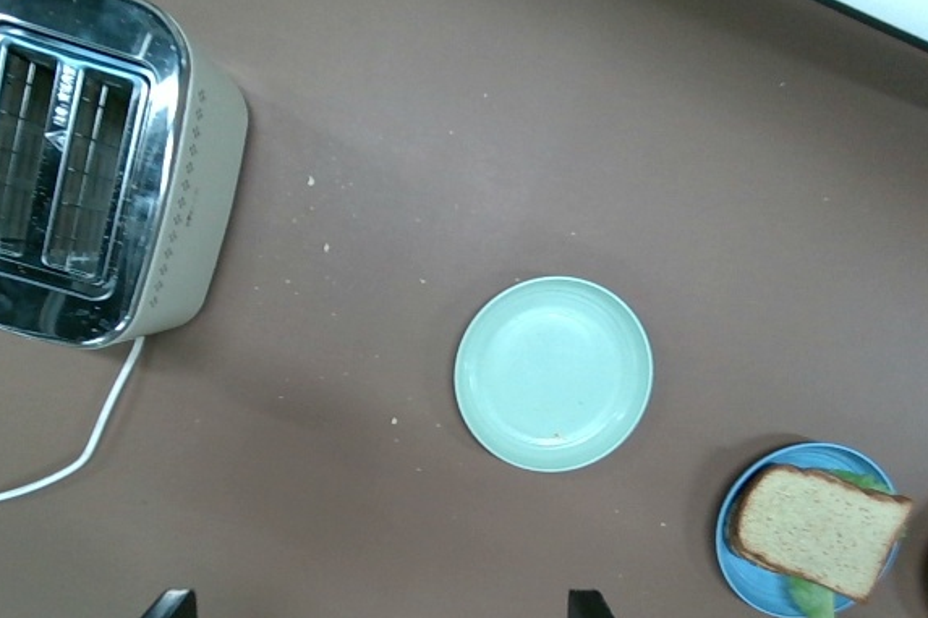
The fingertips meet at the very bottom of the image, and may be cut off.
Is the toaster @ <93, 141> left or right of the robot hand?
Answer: left
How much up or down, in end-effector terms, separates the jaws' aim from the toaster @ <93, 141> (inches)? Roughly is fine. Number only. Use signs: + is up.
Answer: 8
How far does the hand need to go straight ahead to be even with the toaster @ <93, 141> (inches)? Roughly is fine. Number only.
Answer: 11
